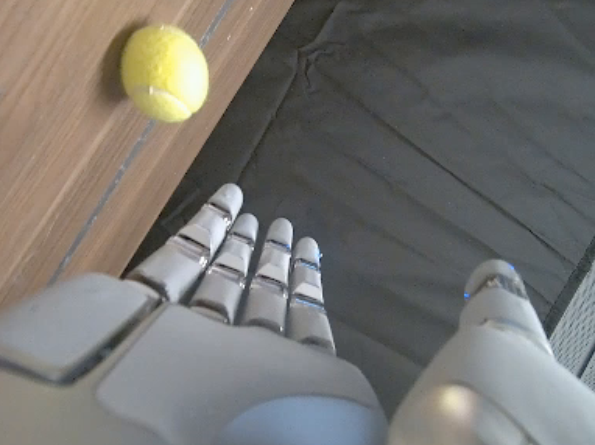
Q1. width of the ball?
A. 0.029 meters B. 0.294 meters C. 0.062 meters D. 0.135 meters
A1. C

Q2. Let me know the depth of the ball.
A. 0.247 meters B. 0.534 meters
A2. A

